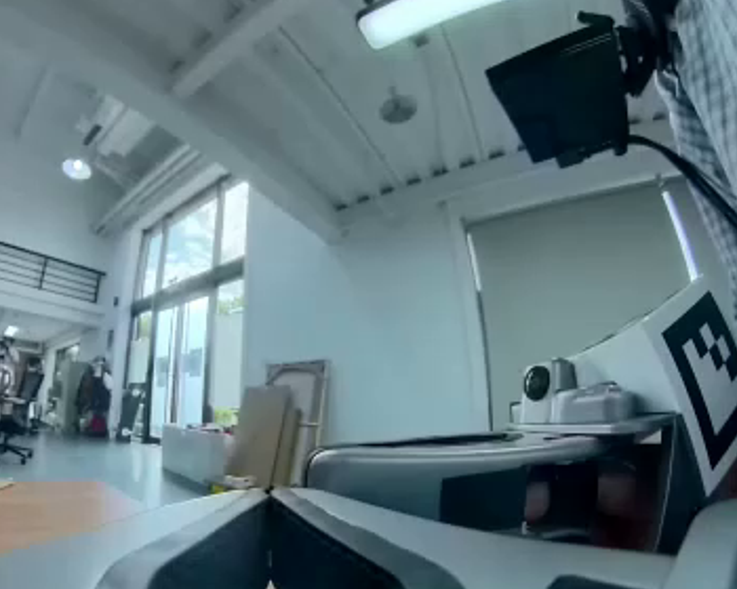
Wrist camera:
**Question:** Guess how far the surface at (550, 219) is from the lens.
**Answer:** Around 267 cm.

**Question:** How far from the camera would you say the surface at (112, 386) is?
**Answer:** Around 376 cm.

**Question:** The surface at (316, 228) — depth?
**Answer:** Around 297 cm.

